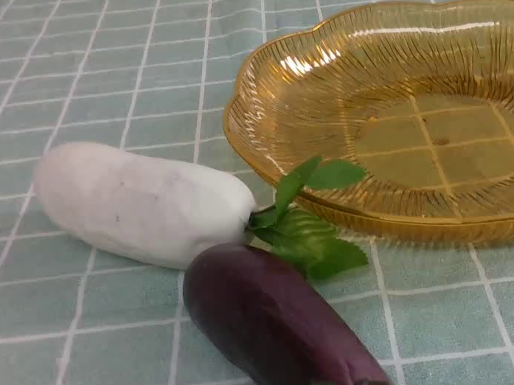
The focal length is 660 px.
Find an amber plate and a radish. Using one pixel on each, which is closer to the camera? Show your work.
Amber plate: pixel (504, 107), depth ≈ 42.0 cm
Radish: pixel (153, 208), depth ≈ 29.6 cm
Comparison: 29.6 < 42.0
Closer to the camera: radish
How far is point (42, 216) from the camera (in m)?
0.373
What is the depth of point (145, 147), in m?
0.417
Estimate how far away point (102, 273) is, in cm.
33.4
